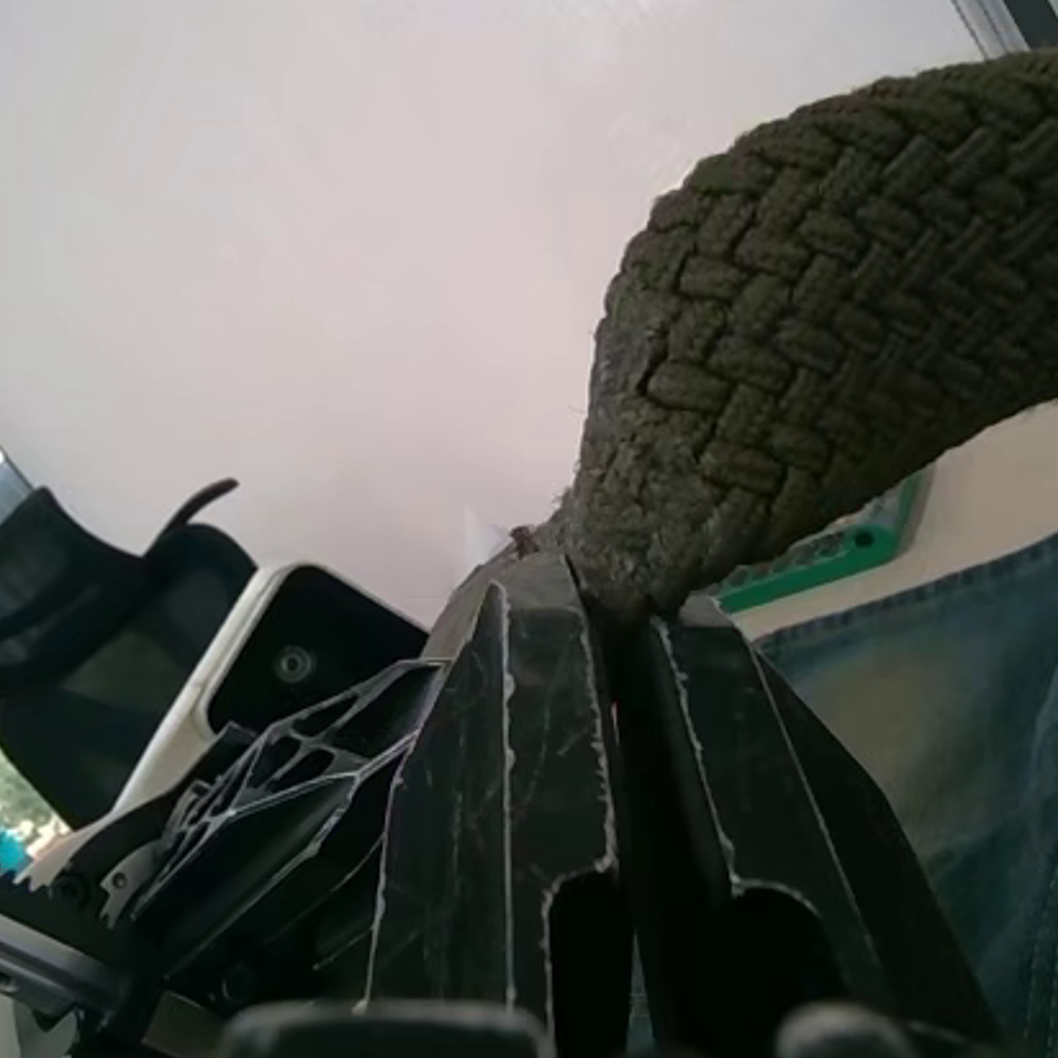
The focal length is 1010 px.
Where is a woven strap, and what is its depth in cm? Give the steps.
Pixel: (915, 252)
Edge pixels: (872, 85), (993, 423)
Span in the image = √((993 - 872)² + (423 - 85)²) = 359 px
Actual span ≈ 3.0 cm
Distance = focal length × actual span / span in the image = 1010 × 3.0 / 359 = 8.4 cm
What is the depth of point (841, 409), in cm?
8.1
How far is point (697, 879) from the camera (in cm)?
6.3
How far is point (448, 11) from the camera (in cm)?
92.0
